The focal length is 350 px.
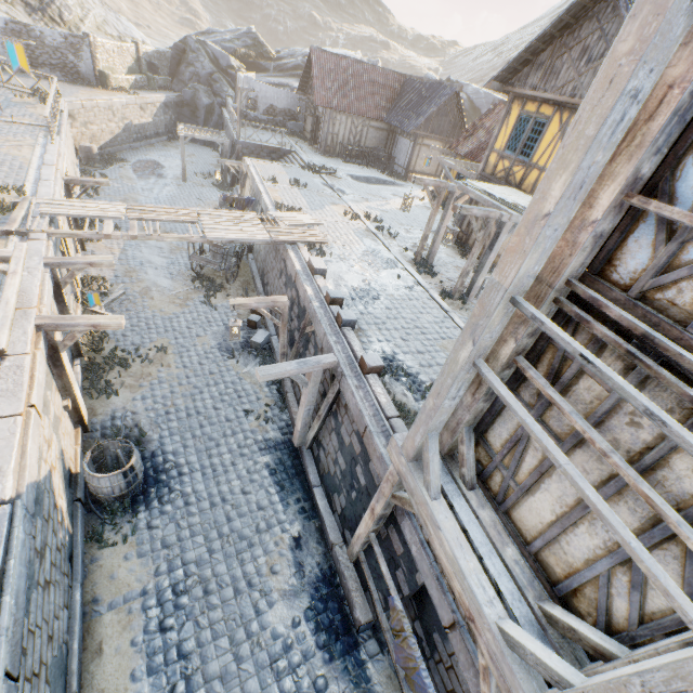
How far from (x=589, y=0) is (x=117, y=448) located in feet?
58.0

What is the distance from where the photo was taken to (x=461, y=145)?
20.2 m

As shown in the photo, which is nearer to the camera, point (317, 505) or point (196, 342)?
point (317, 505)

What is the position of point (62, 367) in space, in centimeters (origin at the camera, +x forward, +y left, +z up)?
(738, 605, -45)

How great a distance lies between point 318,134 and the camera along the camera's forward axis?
2616cm

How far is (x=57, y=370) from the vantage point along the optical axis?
24.3 ft

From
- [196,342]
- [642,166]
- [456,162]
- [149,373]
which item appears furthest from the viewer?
[456,162]

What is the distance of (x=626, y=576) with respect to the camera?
3.27 metres

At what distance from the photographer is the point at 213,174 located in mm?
27234

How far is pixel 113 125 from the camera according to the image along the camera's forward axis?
25391 millimetres

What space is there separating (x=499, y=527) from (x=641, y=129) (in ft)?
14.4

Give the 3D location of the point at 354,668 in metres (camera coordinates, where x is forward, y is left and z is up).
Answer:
(5.87, -0.14, -5.46)

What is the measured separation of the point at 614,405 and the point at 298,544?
22.1 feet

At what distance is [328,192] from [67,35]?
24.7 meters

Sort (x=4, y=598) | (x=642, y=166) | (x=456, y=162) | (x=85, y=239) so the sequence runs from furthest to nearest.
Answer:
(x=456, y=162)
(x=85, y=239)
(x=4, y=598)
(x=642, y=166)

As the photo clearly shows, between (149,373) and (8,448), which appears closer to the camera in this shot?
(8,448)

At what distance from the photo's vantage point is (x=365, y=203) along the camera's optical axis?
1850cm

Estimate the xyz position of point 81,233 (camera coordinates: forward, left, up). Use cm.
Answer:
(946, 723, 309)

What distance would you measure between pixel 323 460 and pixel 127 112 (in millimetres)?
31806

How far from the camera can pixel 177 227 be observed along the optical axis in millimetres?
18688

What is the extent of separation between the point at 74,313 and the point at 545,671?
1390 cm

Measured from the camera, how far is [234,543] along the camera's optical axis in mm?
7395

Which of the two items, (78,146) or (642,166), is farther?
(78,146)
